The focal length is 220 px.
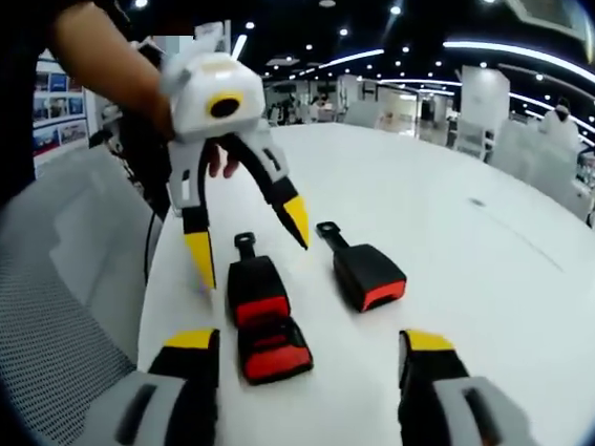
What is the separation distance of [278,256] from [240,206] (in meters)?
0.17

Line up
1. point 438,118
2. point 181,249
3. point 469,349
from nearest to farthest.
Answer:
1. point 469,349
2. point 181,249
3. point 438,118

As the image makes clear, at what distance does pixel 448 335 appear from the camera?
14.6 centimetres

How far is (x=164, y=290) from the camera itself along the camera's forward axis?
215 mm

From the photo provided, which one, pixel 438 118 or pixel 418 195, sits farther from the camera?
pixel 438 118

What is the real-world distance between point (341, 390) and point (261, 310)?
0.09 metres

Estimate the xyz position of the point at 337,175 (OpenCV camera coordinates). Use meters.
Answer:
(0.093, -0.111, 0.507)

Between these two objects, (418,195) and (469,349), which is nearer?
(469,349)

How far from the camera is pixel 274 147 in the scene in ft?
0.66

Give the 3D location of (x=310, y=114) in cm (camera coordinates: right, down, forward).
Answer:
(30.3, -267.5, 501.2)

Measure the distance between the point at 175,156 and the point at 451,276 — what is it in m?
0.31

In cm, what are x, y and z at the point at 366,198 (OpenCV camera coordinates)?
(12.7, -4.5, 39.2)

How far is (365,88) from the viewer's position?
5.35m

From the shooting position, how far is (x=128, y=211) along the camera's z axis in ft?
0.94

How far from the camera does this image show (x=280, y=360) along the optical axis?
0.12 metres

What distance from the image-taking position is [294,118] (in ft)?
16.71

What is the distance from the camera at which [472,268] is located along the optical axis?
214 millimetres

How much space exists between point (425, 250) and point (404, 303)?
0.337 ft

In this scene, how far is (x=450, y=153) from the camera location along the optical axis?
32.84 inches

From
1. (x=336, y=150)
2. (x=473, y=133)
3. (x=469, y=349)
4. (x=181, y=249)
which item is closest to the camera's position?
(x=469, y=349)

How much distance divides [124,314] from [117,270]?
2.47 inches

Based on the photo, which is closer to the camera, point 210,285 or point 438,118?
point 210,285

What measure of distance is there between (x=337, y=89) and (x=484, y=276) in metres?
6.73
